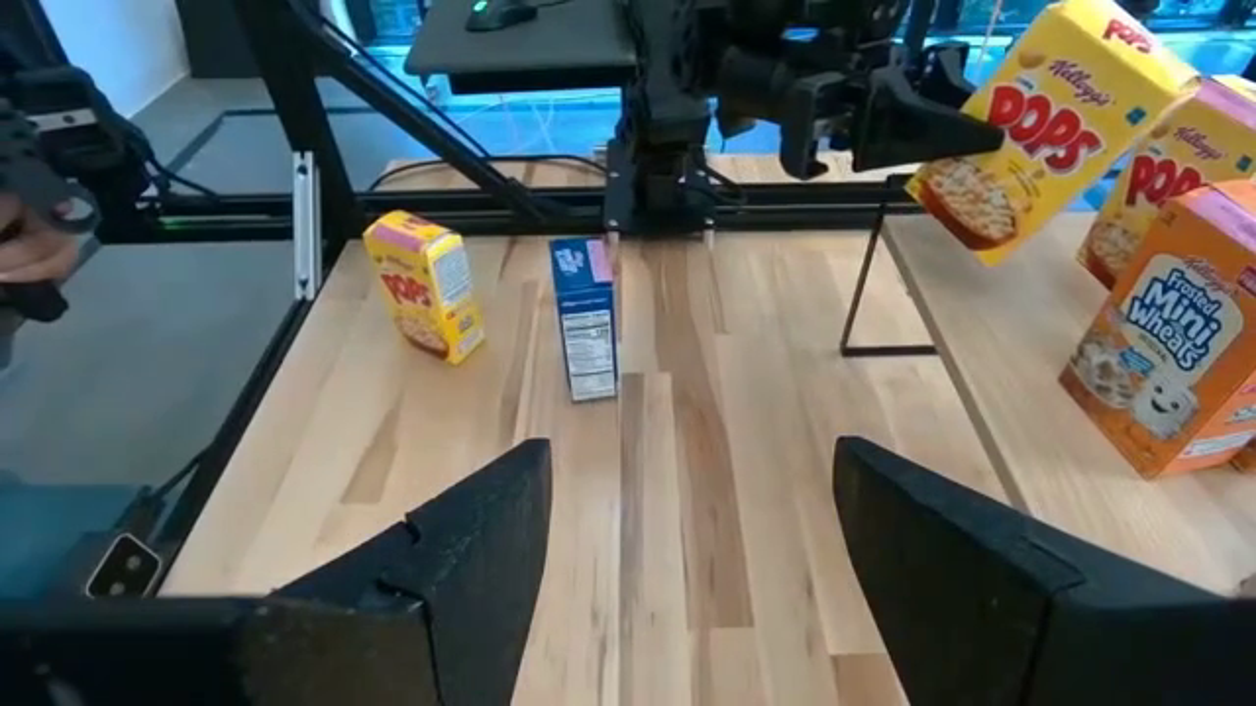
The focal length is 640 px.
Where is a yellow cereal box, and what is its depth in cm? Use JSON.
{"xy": [1084, 87], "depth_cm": 31.5}
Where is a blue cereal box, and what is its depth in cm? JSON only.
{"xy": [577, 253], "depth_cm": 49.8}
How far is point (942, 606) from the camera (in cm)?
7.5
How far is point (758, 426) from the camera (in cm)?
53.1
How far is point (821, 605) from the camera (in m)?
0.42
